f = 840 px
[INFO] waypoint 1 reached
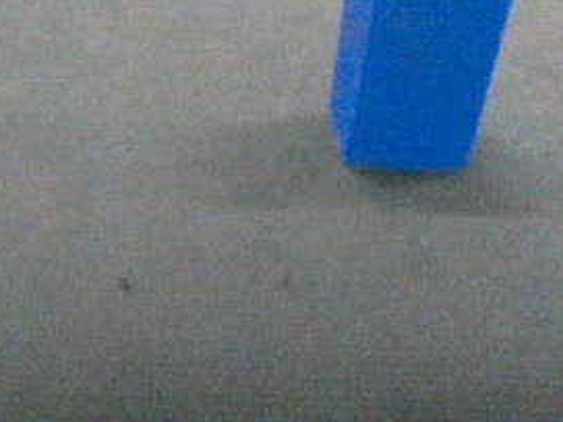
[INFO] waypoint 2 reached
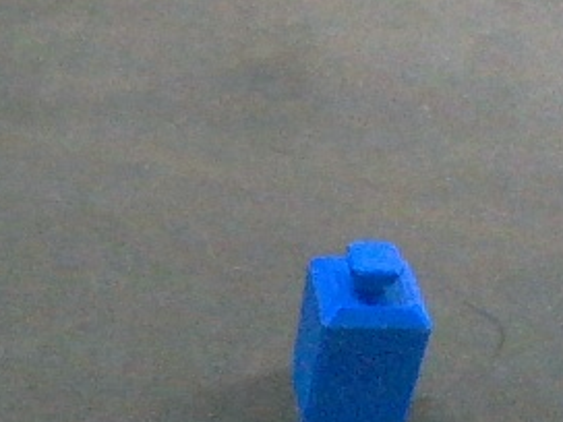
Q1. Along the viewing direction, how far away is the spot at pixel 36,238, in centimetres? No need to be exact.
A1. 49 cm

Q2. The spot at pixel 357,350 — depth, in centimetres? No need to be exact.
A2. 35 cm

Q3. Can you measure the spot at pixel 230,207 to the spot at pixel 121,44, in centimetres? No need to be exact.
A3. 30 cm

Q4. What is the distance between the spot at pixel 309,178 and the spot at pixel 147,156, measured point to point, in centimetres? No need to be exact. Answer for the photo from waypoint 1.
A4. 6 cm

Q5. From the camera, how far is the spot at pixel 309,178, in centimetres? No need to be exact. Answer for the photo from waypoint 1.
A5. 30 cm

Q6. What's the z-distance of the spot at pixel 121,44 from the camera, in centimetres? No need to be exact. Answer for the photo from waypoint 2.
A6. 77 cm

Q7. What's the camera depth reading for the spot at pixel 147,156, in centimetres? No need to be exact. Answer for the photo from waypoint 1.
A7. 31 cm

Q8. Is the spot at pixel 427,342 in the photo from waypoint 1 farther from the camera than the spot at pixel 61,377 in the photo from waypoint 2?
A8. nope

